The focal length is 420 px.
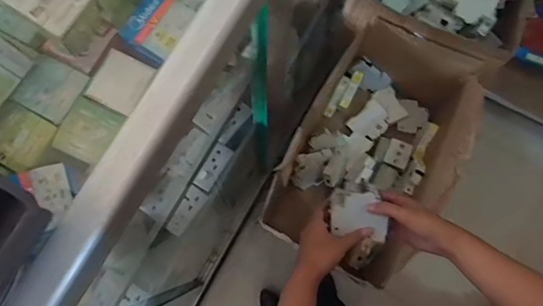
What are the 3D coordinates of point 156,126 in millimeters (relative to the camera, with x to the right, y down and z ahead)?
(-83, -19, 302)

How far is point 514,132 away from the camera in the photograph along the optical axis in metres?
1.500

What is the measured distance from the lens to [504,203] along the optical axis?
69.09 inches

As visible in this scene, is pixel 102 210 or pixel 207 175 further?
pixel 207 175

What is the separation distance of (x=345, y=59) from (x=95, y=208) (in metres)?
0.607

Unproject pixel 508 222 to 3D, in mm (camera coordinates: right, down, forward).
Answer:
(1023, 301, 1811)

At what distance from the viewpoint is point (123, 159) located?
293 millimetres

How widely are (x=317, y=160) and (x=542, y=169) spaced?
115.1 centimetres

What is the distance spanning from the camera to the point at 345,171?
35.81 inches

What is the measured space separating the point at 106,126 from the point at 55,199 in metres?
0.086

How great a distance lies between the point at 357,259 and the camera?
0.806 meters

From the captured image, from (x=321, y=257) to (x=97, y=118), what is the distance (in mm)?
300

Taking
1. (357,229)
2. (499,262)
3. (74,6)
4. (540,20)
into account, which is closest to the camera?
(74,6)

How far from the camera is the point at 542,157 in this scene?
152.8 cm

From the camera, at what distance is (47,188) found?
402mm

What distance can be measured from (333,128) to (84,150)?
1.985ft

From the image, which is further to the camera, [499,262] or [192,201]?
[192,201]

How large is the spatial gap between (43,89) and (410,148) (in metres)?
0.674

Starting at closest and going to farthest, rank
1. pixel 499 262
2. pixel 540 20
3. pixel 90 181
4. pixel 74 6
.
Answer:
pixel 90 181 < pixel 74 6 < pixel 499 262 < pixel 540 20

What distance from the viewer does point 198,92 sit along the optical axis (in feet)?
1.046

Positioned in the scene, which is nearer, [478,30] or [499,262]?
[499,262]

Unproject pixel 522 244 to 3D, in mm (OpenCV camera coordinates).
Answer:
(1106, 404, 1847)

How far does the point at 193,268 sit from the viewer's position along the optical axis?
49.00 inches
